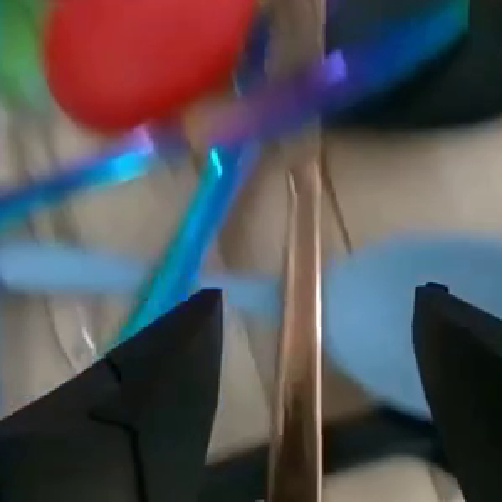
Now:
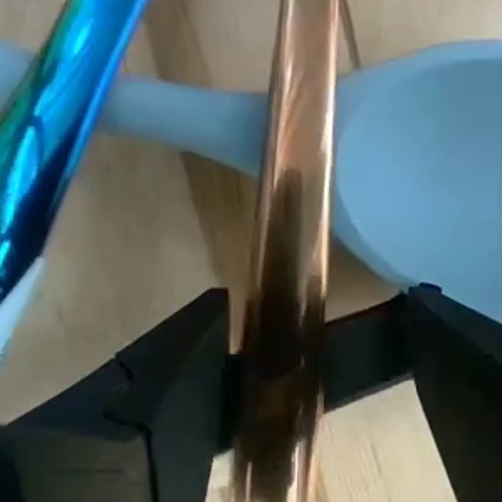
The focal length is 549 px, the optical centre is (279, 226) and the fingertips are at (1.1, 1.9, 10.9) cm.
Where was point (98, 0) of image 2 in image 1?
[186, 239]
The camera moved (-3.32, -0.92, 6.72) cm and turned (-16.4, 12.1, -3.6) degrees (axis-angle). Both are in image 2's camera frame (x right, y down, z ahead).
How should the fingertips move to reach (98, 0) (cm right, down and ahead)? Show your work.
In image 1: (186, 239)
Lens distortion: small
Corrected for the turn = (186, 239) rotated by (16.4, -12.1, 3.6) degrees = (58, 63)
Parallax in y = 63 - 0 = 63 px
Pixels from centre = 63 - 226 = -163 px
Depth = (focal length * move down - pixels from centre * move ahead) / parallax = (549 * (-0.92) - (-163) * 6.72) / 63 = (-505.08 - (-1095.36)) / 63 = 590.28 / 63 = 9.4 cm
Right of the camera = (x - centre x) * depth / focal length = (98 - 279) * 9.4 / 549 = -3.1 cm
Down from the camera = (y - centre y) * depth / focal length = (0 - 226) * 9.4 / 549 = -3.9 cm
Offset = (right, down, depth) - fingertips = (-3.1, -3.9, 9.4) - (1.1, 1.9, 10.9) = (-4.2, -5.8, -1.5) cm
Between the fingers? no
